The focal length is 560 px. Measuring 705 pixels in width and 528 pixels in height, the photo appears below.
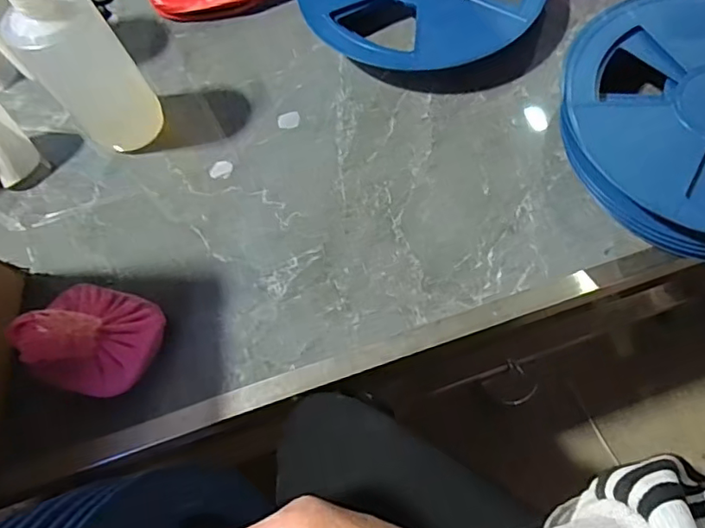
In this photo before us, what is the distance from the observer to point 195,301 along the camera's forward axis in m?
0.619

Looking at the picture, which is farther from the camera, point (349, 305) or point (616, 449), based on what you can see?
point (616, 449)

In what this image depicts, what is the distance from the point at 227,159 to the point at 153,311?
20.4 centimetres

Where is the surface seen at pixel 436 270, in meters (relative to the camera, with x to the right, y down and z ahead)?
(0.092, 0.006, 0.594)

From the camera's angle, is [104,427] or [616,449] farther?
[616,449]

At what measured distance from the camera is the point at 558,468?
2.962ft

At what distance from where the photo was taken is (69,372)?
1.871 ft

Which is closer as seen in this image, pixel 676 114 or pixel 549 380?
pixel 676 114

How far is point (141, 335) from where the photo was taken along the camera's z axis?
588 millimetres

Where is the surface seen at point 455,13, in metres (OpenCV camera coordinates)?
(0.132, -0.319, 0.689)

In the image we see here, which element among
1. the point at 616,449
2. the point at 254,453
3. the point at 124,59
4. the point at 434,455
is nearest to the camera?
the point at 434,455

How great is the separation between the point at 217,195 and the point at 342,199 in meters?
0.148

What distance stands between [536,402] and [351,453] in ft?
1.720

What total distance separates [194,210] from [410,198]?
0.250m

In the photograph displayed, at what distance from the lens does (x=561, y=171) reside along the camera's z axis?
61.9 cm

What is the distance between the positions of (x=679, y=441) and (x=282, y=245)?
29.19 inches

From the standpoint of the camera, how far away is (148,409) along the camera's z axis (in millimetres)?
582

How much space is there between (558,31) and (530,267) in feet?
1.177

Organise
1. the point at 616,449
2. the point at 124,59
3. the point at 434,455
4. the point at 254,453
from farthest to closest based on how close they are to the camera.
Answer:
the point at 616,449 → the point at 124,59 → the point at 254,453 → the point at 434,455

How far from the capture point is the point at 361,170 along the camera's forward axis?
66.0cm

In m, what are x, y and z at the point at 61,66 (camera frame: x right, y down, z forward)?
(-0.298, -0.207, 0.624)

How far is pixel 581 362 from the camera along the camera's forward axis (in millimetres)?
950

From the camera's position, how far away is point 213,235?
65.9cm
